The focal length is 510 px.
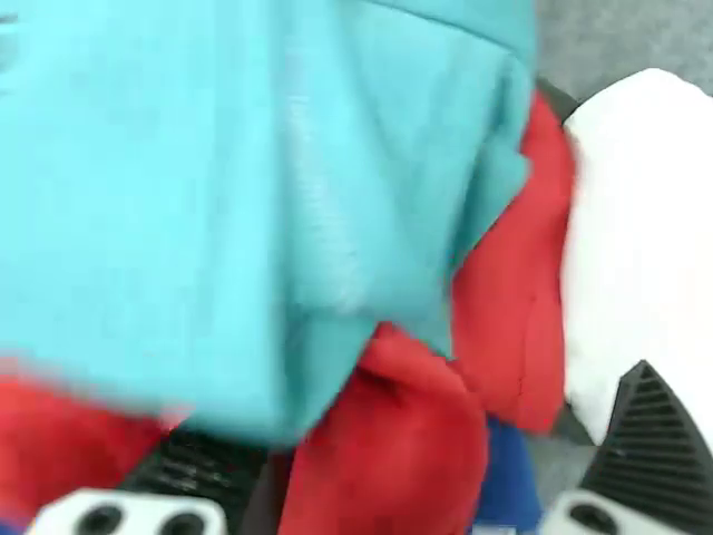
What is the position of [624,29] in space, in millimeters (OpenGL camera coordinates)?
(97, 81, -177)

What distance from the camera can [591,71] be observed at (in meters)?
0.181

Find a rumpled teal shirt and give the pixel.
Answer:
(222,168)

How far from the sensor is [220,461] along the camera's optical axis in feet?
0.288

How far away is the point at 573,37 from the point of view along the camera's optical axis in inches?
7.06

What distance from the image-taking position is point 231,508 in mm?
79

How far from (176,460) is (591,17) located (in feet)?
0.617

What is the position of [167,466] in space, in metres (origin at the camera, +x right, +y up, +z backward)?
(-0.029, -0.034, -0.085)

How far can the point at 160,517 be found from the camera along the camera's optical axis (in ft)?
0.233

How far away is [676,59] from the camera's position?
0.178m

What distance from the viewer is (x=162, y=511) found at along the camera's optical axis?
7.2cm

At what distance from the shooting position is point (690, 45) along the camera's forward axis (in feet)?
0.580
